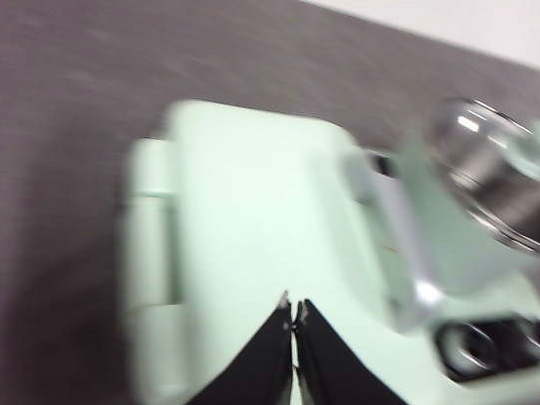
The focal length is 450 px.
[request] For the surface at column 174, row 99 and the surface at column 247, row 193, which is farther from the camera?
[reply] The surface at column 174, row 99
[request] Tell me how far it is between the surface at column 70, row 190 and the surface at column 19, row 28.
[reply] About 19.6 cm
[request] How far does the surface at column 70, row 190 lie from the point of view of this shot?
[reply] About 36.7 cm
